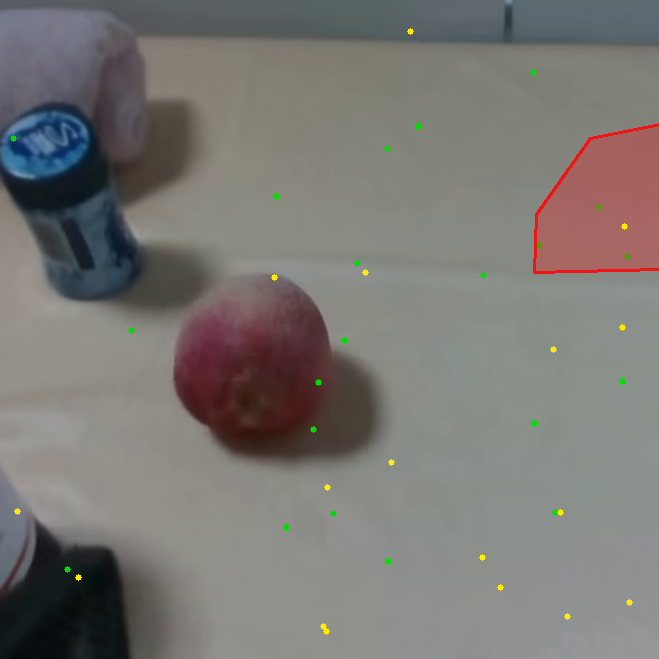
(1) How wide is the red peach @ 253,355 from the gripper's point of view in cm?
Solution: 6.8 cm
